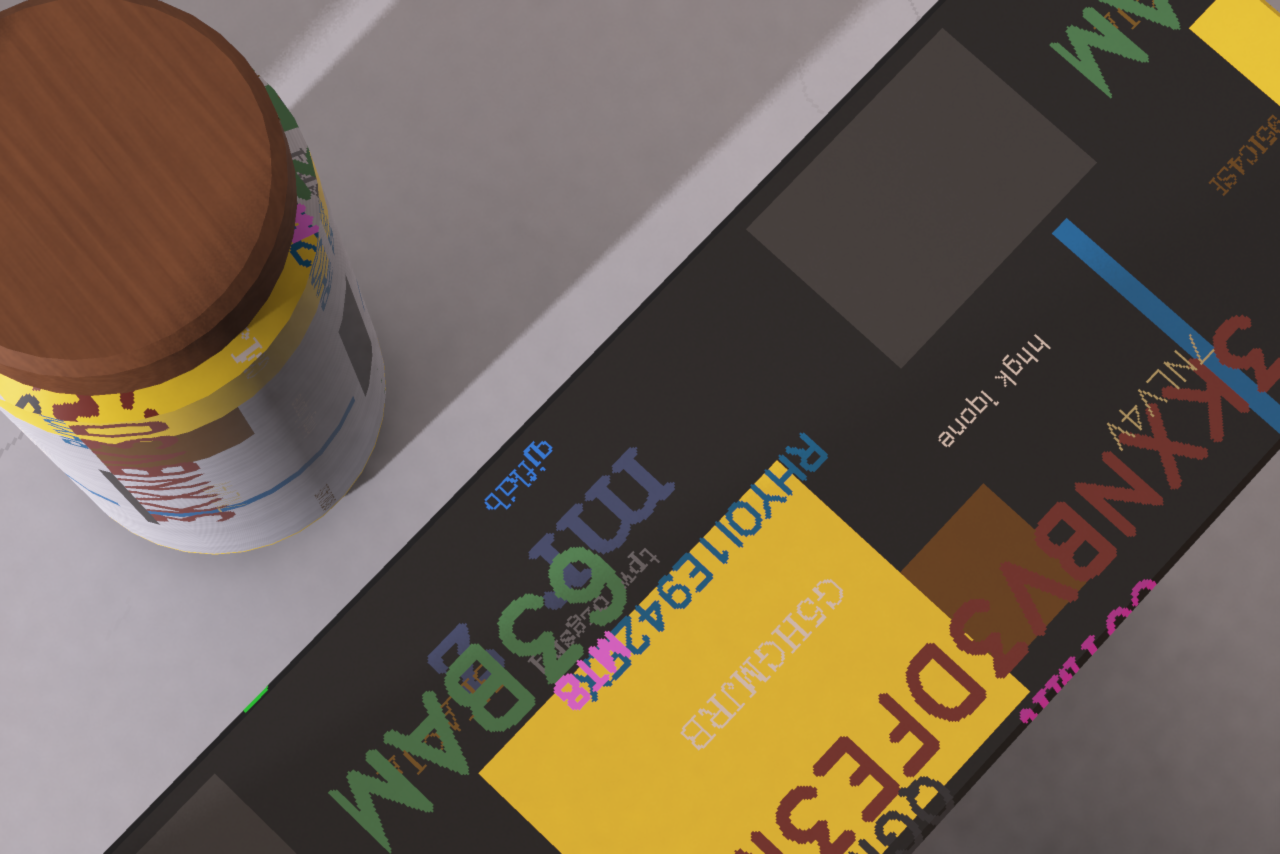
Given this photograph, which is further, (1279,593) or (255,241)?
(1279,593)

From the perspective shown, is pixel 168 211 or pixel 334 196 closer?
pixel 168 211

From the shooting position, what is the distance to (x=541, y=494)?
281 mm

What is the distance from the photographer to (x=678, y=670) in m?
0.28

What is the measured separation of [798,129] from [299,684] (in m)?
0.26

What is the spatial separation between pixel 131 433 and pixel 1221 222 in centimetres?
17.4

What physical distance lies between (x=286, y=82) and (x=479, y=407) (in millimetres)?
76

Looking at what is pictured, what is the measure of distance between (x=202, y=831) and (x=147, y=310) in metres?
0.11

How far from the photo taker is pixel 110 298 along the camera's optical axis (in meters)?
0.37

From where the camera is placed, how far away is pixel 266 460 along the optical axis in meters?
0.43

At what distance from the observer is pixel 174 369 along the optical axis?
0.37 meters

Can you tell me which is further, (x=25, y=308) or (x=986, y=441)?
(x=25, y=308)

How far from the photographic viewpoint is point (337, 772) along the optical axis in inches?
10.81

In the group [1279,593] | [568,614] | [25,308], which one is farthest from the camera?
[1279,593]

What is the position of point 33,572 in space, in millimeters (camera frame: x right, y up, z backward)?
(-114, -27, -495)

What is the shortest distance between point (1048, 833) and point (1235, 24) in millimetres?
226

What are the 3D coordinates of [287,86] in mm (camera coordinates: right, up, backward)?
(-69, 67, -516)

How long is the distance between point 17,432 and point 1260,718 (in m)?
0.24

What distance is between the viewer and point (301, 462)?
45.0 cm

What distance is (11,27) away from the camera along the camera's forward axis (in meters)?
0.38

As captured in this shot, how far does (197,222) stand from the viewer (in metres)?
0.37

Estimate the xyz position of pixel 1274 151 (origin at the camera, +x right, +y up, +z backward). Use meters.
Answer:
(0.070, 0.030, -0.290)

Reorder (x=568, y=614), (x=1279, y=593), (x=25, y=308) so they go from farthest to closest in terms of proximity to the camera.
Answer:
(x=1279, y=593) → (x=25, y=308) → (x=568, y=614)
